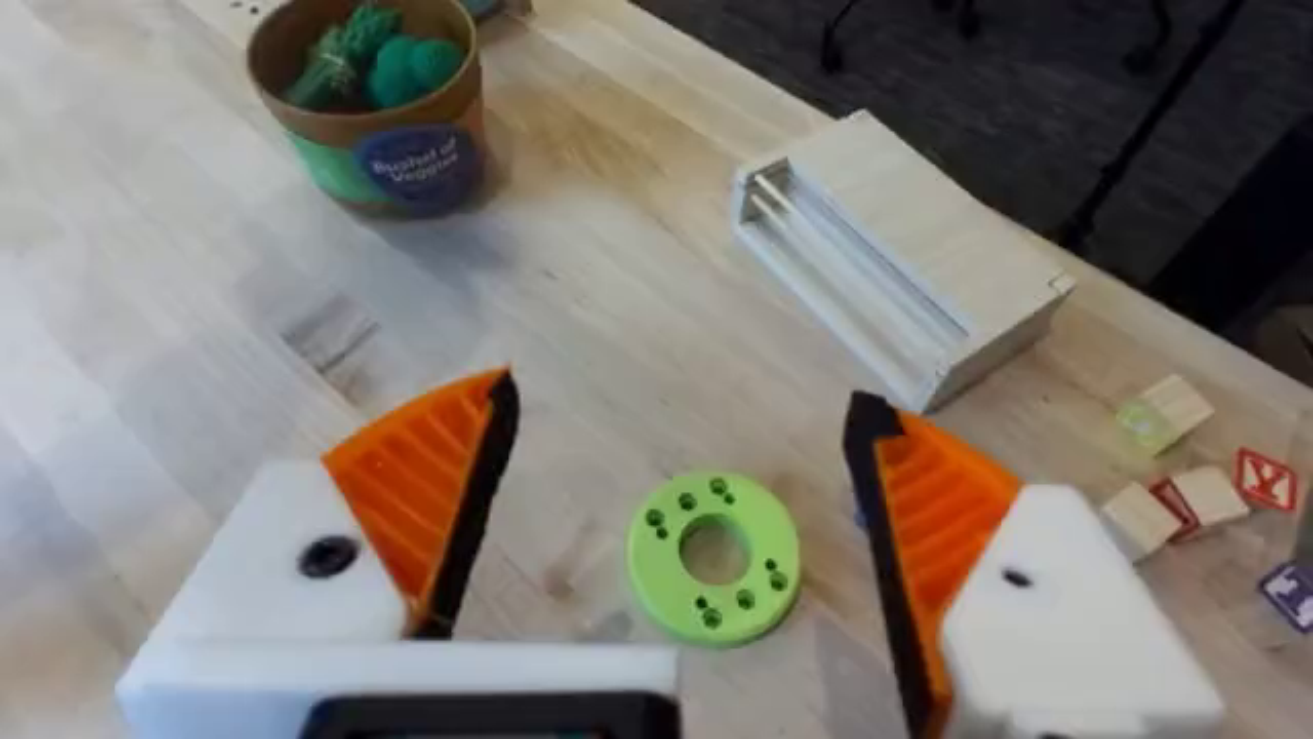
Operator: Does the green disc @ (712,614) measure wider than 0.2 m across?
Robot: no
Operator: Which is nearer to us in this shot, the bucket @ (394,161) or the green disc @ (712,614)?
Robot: green disc
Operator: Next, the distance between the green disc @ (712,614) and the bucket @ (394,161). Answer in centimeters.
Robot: 31.9
